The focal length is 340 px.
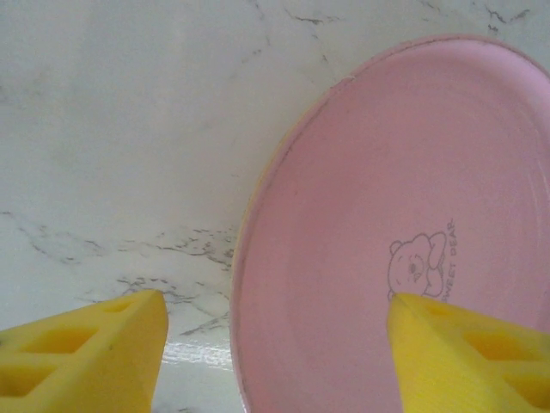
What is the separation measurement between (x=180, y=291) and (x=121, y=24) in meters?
0.107

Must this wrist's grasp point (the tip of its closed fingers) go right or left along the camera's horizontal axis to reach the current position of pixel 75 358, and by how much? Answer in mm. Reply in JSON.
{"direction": "left", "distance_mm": 37}

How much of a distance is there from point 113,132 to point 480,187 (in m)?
0.179

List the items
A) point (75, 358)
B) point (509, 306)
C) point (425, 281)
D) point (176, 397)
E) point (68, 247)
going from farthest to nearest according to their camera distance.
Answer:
point (509, 306)
point (425, 281)
point (176, 397)
point (68, 247)
point (75, 358)

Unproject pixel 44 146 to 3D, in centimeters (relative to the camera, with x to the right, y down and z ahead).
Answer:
(-8.4, -2.1, 12.2)

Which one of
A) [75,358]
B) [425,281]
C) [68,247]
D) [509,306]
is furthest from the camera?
[509,306]

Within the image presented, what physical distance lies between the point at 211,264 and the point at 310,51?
10.3 centimetres

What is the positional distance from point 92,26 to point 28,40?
0.070 feet

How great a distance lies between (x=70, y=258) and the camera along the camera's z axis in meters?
0.129

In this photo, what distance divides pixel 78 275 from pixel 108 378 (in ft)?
0.258

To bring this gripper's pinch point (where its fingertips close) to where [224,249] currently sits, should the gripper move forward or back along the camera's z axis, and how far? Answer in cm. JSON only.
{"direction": "forward", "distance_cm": 5.2}

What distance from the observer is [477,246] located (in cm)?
18.2

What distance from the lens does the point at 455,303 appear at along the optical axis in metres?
0.180

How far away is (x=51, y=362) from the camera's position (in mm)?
59

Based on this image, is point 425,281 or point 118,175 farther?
point 425,281

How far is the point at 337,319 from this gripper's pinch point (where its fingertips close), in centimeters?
7.5

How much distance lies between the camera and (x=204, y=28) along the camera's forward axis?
13.3 cm

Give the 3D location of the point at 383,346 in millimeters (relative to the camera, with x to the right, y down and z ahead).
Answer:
(56, 72, 171)

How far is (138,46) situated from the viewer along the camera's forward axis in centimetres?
12.7

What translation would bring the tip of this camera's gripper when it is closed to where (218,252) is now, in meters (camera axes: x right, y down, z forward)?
(-0.025, -0.009, 0.051)

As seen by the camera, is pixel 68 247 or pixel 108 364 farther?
pixel 68 247

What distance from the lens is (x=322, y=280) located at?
0.506 ft

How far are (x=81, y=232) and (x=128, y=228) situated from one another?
1.7 centimetres

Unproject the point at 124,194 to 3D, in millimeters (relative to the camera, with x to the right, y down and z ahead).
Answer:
(-59, -4, 132)

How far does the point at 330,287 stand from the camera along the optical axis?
6.14 inches

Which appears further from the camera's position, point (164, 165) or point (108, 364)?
point (164, 165)

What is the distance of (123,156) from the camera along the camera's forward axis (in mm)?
130
